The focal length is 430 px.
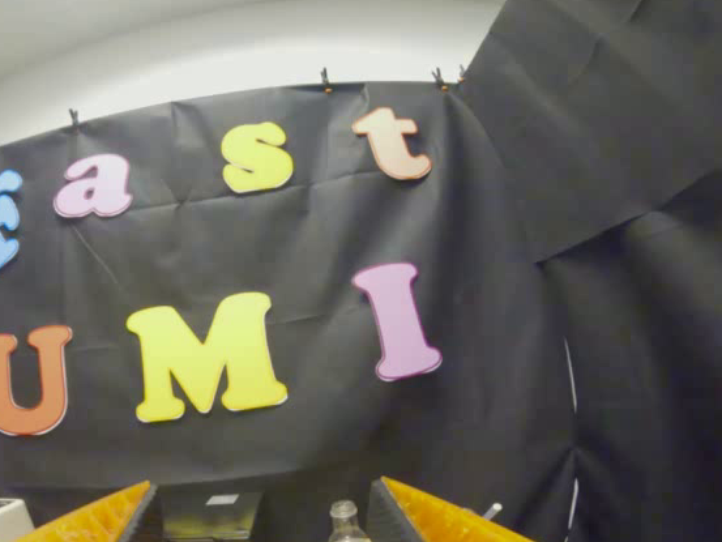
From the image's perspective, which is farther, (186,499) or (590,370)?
(590,370)

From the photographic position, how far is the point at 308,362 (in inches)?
36.20

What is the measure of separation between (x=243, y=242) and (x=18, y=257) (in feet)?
2.10

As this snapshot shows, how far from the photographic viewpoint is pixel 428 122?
124.5cm

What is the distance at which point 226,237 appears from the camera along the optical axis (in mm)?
1009

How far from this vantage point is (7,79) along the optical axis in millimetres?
1497

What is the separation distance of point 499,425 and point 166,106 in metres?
1.39

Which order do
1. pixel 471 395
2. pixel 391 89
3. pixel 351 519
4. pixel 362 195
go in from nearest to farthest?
pixel 351 519
pixel 471 395
pixel 362 195
pixel 391 89

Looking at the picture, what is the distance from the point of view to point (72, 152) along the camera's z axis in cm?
102.4

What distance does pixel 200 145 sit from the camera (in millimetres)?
1100

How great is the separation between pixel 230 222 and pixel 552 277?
837mm

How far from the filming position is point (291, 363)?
915 millimetres

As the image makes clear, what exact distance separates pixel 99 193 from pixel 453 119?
109.1 centimetres

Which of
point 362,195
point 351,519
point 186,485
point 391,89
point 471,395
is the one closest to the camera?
point 351,519

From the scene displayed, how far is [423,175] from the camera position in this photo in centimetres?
115.6

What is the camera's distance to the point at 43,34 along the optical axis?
1386mm

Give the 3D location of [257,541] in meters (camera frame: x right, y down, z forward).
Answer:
(-0.117, 0.410, 0.442)

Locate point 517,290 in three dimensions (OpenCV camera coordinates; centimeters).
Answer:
(40.5, 4.4, 102.0)

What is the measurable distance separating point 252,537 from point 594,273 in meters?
0.90

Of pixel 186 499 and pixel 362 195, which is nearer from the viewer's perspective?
pixel 186 499

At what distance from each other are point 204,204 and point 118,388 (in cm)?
57.5

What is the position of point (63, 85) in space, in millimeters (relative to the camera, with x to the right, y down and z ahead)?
(-1343, -1118, 1477)
